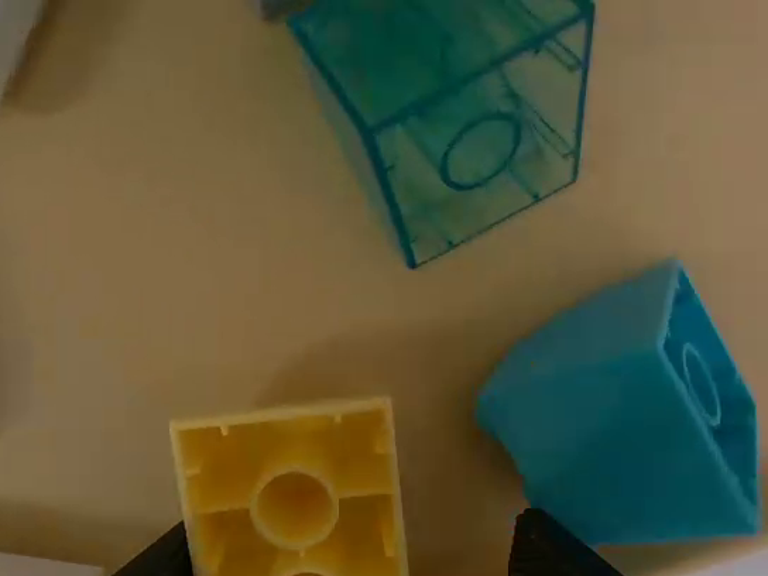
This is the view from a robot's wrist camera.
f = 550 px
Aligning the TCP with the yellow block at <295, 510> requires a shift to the left.
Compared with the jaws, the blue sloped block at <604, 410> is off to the right.
